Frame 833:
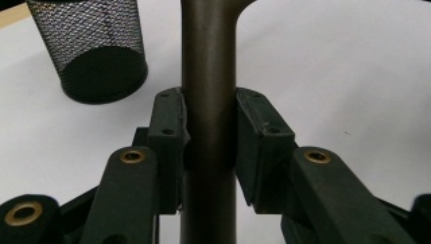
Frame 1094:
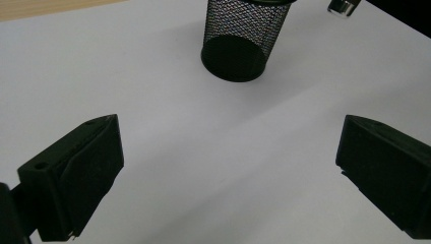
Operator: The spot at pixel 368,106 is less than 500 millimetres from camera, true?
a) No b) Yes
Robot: b
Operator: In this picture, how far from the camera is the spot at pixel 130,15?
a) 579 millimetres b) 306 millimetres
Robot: b
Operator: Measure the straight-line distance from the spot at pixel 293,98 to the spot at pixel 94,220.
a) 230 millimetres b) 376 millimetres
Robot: a
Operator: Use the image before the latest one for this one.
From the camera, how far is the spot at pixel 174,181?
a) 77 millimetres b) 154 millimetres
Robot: a
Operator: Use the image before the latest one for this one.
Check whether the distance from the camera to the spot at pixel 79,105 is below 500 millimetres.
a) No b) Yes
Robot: b
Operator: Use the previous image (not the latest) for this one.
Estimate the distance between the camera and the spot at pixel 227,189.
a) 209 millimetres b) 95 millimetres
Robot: b
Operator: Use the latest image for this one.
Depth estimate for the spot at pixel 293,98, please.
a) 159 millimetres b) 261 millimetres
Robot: b
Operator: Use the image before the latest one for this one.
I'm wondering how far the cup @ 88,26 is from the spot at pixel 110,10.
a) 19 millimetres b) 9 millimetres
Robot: a
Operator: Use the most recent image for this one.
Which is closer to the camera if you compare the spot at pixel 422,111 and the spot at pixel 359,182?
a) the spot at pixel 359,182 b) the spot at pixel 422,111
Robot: a
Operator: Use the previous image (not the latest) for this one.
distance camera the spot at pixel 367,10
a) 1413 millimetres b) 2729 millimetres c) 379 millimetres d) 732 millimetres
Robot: c
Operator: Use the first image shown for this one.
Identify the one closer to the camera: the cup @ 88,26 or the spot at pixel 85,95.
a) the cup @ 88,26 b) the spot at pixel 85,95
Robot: a
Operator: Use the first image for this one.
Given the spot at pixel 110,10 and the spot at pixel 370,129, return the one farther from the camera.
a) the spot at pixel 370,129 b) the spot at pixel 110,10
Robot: a
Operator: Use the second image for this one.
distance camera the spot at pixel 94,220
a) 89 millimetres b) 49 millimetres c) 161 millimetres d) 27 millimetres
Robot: c
